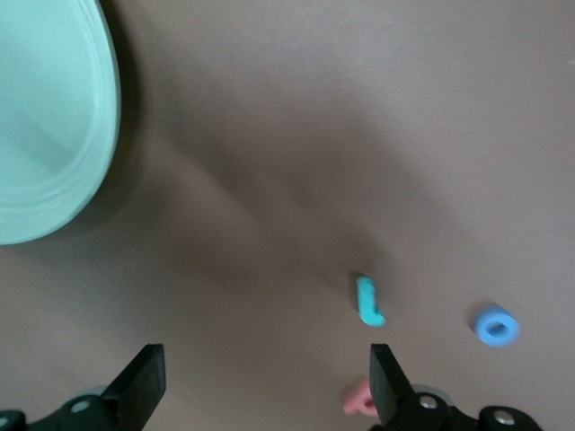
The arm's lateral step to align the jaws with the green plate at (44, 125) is 13 centimetres left.
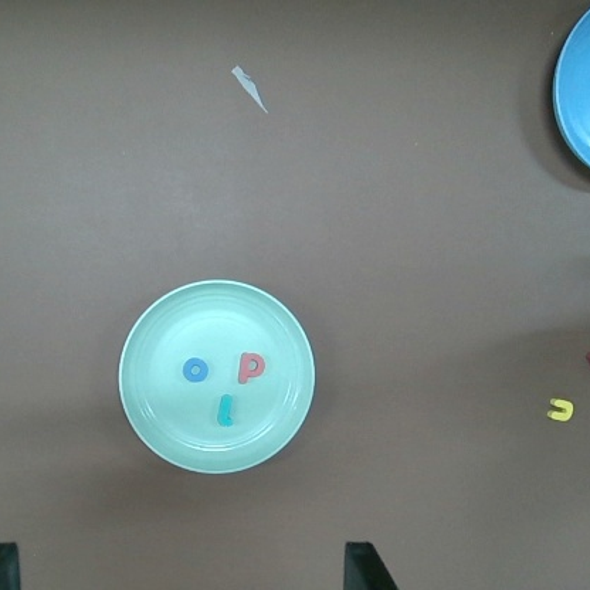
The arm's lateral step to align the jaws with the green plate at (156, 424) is 5 centimetres left.
